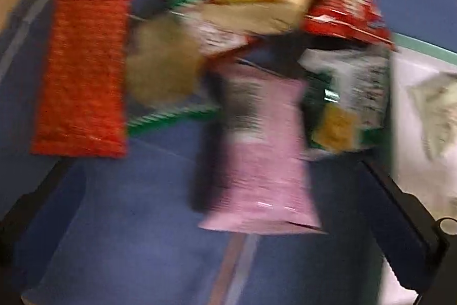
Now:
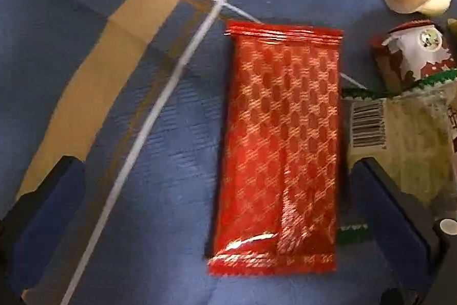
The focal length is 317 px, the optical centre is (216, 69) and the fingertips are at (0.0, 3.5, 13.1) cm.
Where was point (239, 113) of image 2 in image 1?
[53, 48]
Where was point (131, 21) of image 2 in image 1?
[3, 1]
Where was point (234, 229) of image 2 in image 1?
[45, 122]
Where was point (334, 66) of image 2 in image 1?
[120, 9]
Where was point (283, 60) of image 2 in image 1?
[84, 11]
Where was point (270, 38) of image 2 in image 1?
out of view
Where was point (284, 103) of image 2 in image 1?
[81, 38]
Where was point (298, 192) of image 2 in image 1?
[87, 95]
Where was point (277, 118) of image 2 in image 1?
[75, 48]
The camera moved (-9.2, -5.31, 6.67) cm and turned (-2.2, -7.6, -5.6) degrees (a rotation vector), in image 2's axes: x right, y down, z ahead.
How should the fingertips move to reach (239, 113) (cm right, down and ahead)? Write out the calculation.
Match in image 1: (53, 48)
Lens distortion: too large to triangulate
Depth by eye ≈ 13.8 cm
Right of the camera = (x - centre x) × depth / focal length = (239 - 216) × 13.8 / 317 = 1.0 cm
Down from the camera = (y - centre y) × depth / focal length = (113 - 69) × 13.8 / 317 = 1.9 cm
From the fingertips = (right, down, depth) - fingertips = (1.0, 1.9, 13.8) - (0.0, 3.5, 13.1) = (1.0, -1.6, 0.7) cm
Between the fingers? maybe
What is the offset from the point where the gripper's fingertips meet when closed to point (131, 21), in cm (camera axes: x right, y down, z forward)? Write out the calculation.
Match in image 1: (3, 1)
Lens distortion: too large to triangulate
Depth by eye ≈ 16.0 cm
Right of the camera = (x - centre x) × depth / focal length = (131 - 216) × 16.0 / 317 = -4.3 cm
Down from the camera = (y - centre y) × depth / focal length = (21 - 69) × 16.0 / 317 = -2.4 cm
From the fingertips = (right, down, depth) - fingertips = (-4.3, -2.4, 16.0) - (0.0, 3.5, 13.1) = (-4.3, -5.9, 2.9) cm
Between the fingers? no
